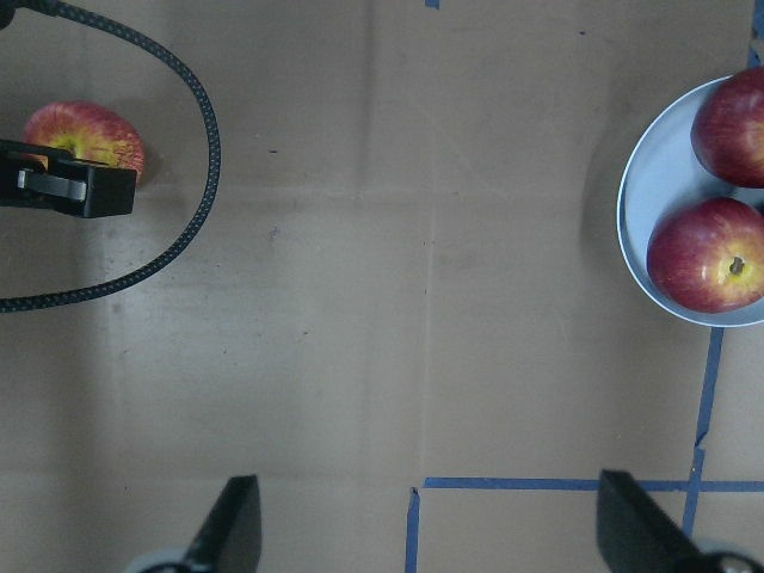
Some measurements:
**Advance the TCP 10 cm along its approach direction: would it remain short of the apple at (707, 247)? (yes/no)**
Yes.

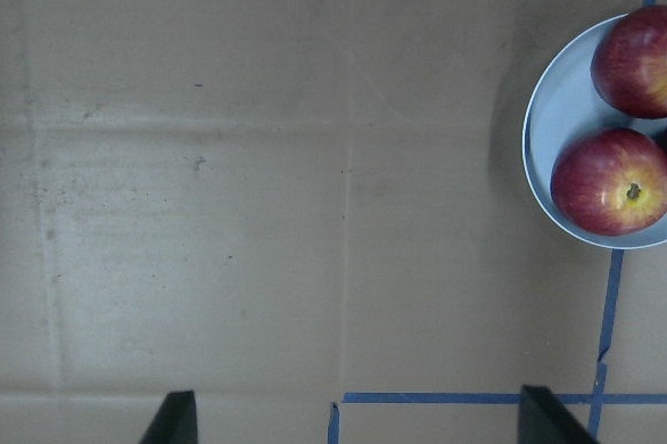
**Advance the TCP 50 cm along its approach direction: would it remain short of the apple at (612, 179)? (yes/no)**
No.

